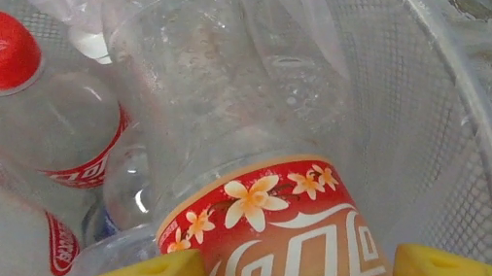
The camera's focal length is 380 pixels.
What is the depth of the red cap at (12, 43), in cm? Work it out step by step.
Real size ≈ 2.9 cm
Edge pixels: (12, 17), (12, 87)
Apparent size = 87 − 17 = 70 px
Depth = focal length × real size ÷ apparent size = 380 × 2.9 ÷ 70 = 15.7 cm
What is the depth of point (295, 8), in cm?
16.5
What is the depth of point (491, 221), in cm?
11.6
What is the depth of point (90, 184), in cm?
23.7
